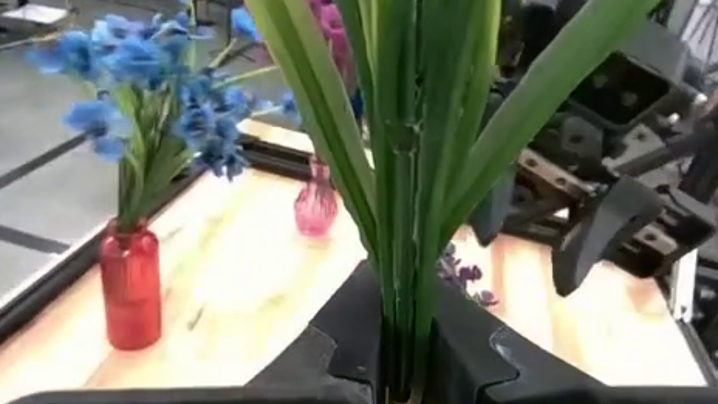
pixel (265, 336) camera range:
0.530 m
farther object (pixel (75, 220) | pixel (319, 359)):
pixel (75, 220)
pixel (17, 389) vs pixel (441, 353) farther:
pixel (17, 389)
